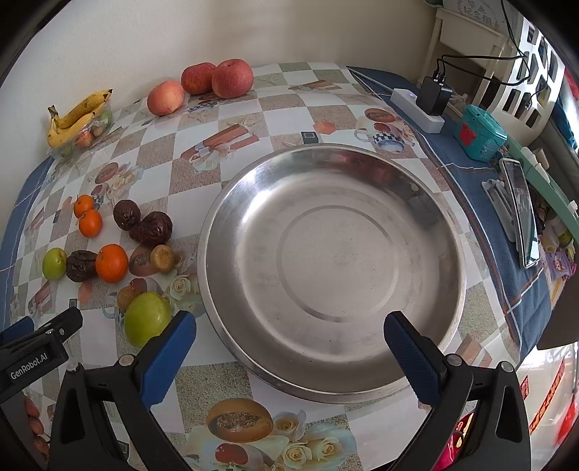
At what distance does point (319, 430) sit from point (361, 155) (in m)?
0.261

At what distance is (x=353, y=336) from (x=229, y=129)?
29.0cm

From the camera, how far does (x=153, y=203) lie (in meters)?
0.225

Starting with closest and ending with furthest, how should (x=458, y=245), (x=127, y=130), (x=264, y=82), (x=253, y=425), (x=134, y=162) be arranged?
(x=253, y=425), (x=458, y=245), (x=134, y=162), (x=127, y=130), (x=264, y=82)

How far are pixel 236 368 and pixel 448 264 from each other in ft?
0.686

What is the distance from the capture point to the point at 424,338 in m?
0.075

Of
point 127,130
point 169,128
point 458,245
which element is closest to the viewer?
point 458,245

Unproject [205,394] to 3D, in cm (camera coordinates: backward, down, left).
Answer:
(-14.3, 11.8, 6.8)

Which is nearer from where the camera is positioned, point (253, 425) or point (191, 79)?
point (253, 425)

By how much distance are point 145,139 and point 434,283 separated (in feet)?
1.428

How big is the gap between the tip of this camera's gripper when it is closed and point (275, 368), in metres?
0.045

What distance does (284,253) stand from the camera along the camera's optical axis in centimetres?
19.8

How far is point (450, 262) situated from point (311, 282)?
5.33 inches

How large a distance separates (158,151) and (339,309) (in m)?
0.310

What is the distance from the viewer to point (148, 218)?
0.180 metres

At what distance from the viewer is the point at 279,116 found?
0.277m

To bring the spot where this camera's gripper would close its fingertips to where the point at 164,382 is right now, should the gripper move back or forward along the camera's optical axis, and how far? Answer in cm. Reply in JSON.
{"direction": "back", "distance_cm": 6.2}

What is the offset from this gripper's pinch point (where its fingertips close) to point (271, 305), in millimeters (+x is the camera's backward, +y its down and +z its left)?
(-49, 10, 15)

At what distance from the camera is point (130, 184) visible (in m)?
0.239

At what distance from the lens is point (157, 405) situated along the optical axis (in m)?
0.134

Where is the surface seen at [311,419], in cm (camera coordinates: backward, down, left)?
(-13.4, 13.1, -1.8)

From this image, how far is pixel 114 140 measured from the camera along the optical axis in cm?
29.0

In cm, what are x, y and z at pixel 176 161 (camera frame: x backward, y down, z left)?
(-24.9, -11.4, 14.7)

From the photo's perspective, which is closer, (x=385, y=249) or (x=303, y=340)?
(x=303, y=340)

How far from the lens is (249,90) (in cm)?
32.2

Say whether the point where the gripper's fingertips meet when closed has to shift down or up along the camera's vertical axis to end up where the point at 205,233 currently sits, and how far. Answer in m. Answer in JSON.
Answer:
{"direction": "up", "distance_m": 0.049}

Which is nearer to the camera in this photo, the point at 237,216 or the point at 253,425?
the point at 253,425
